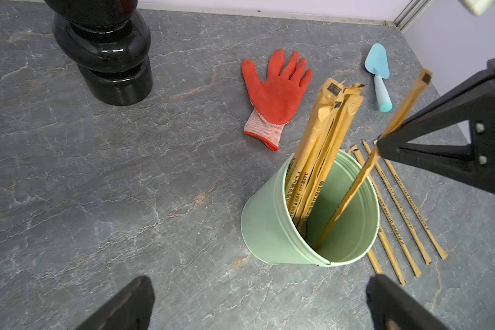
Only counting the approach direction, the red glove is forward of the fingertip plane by 0.381 metres.
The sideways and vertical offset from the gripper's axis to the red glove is 0.039 metres to the right and 0.009 metres up.
